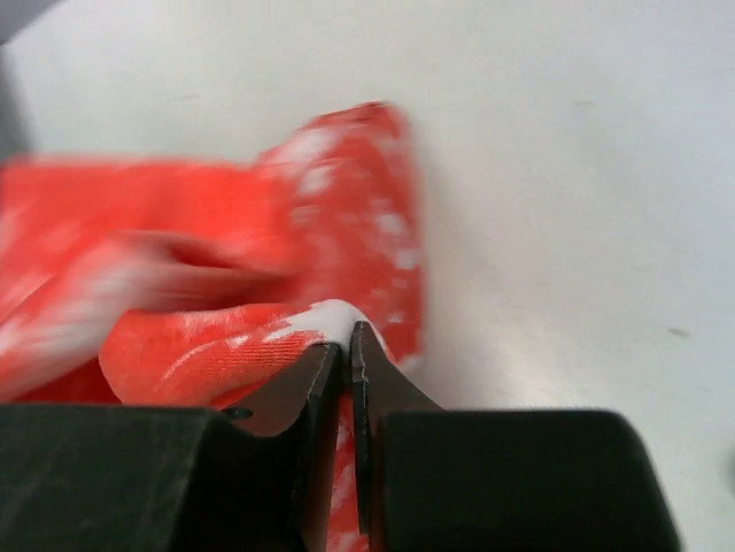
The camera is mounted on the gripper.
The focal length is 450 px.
farther target (the spot at pixel column 387, row 45, the spot at pixel column 33, row 46) - the spot at pixel column 33, row 46
the spot at pixel column 213, row 133 observed depth - 48.3 centimeters
lens-to-spot at pixel column 426, row 240 distance - 40.7 centimeters
foreground pick, the spot at pixel column 170, row 505 vs the spot at pixel column 648, row 92 - the spot at pixel column 170, row 505
the spot at pixel column 639, row 20 distance from lens - 39.5 centimeters
the spot at pixel column 170, row 505 to the spot at pixel column 33, row 46 straight line - 75.3 centimeters
